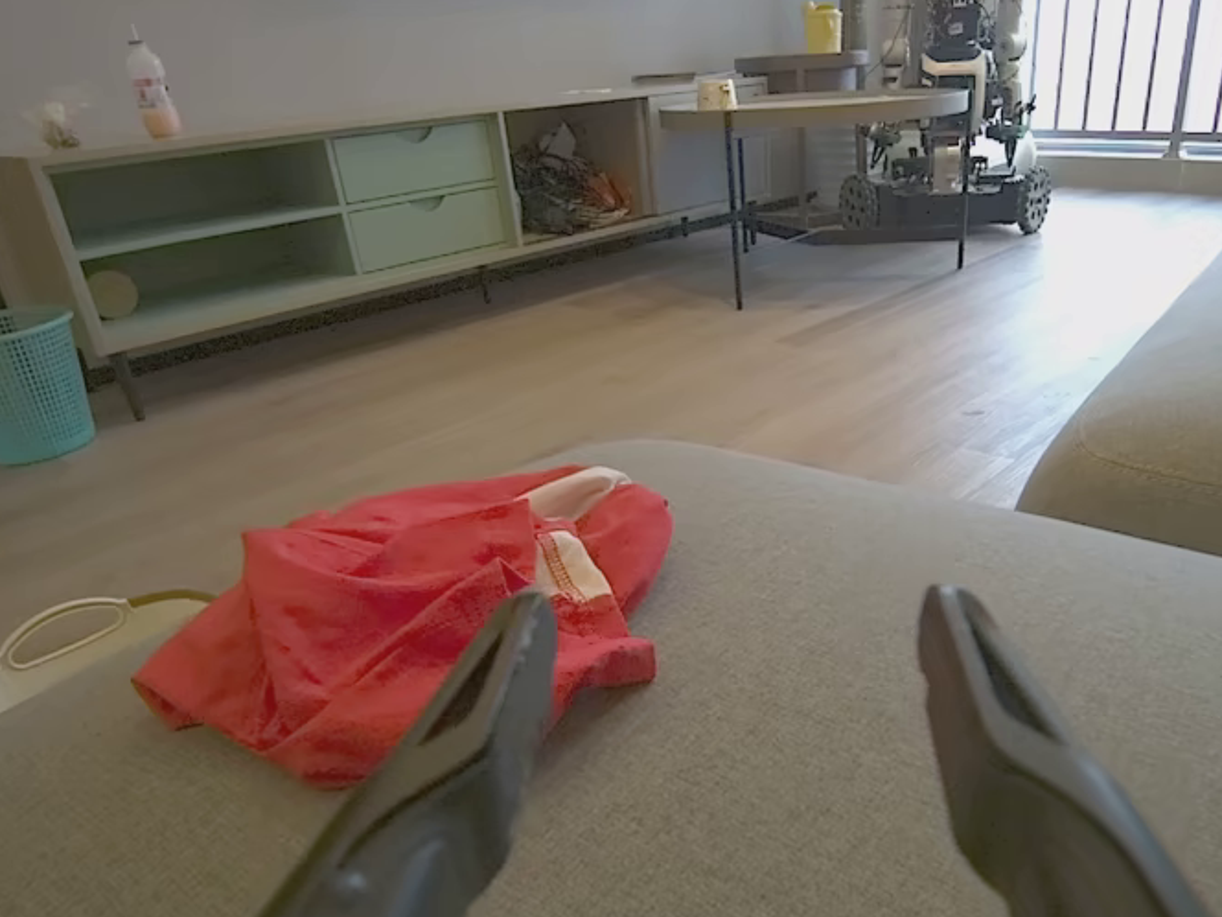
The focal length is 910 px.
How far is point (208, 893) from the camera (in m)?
0.271
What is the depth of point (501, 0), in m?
2.542
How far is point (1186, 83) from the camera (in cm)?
351.2
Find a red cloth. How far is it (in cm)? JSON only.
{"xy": [306, 665], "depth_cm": 31.3}
